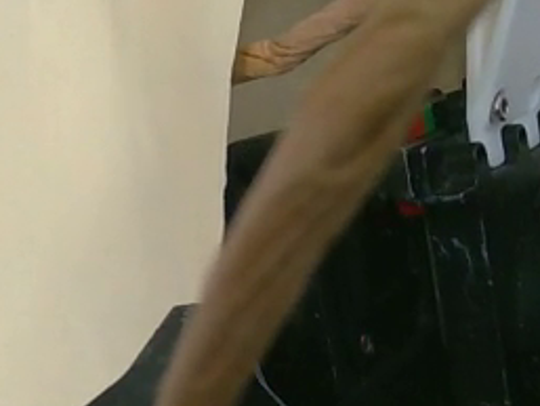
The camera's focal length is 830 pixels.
How far away from the viewer does the spot at (496, 282) sit?
A: 31.1 cm B: 14.8 cm

B

What depth would a depth sensor at the camera report for the spot at (526, 337)?
A: 15.2 cm B: 30.8 cm C: 43.8 cm D: 21.7 cm

A

Is the gap between the camera and the spot at (322, 346) smaller than 8.8 cm?
A: No B: Yes

A

Guess how far the spot at (398, 335) is from the lens.
A: 15.3 cm B: 66.9 cm C: 25.0 cm D: 40.9 cm

A

Tell me how far into the scene the spot at (452, 373) sits, measured from the camera.
A: 15.4 cm B: 32.3 cm

A

Please verify whether the lens is less than 30 cm from the spot at (339, 322).
A: No B: Yes

B

